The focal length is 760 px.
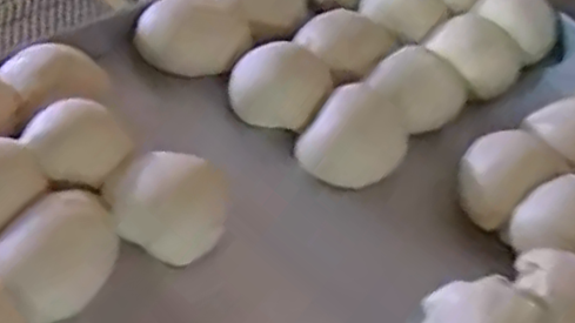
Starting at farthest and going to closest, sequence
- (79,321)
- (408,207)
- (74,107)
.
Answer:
(408,207) > (74,107) > (79,321)

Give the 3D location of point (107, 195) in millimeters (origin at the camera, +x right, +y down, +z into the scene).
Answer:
(-123, 23, 513)

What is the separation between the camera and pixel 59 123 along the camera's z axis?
52.7cm

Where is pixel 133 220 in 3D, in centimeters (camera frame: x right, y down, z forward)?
(-10.6, 4.1, 51.7)

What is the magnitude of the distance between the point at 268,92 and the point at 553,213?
0.230 m

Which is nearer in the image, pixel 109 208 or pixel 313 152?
pixel 109 208

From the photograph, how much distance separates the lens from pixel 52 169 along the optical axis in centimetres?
51.3

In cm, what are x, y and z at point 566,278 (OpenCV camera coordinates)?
(17.7, 7.5, 49.8)

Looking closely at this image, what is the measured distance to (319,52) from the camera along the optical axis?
626mm

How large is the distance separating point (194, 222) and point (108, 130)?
8.9 centimetres

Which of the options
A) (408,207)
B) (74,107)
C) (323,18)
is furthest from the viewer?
(323,18)

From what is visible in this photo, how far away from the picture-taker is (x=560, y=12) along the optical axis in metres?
0.712

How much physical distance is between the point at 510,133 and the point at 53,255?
343 mm

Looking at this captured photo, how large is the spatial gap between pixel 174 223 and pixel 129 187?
4.0 centimetres

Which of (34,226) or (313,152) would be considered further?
(313,152)

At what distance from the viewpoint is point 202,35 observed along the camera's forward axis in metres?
0.643

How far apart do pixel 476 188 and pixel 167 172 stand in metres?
0.231

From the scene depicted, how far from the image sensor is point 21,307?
46.2 centimetres

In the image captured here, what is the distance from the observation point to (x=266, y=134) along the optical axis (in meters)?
0.617

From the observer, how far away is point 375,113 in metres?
0.585

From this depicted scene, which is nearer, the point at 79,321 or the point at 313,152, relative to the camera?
the point at 79,321

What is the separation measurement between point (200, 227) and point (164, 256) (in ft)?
0.107

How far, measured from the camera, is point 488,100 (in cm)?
66.5
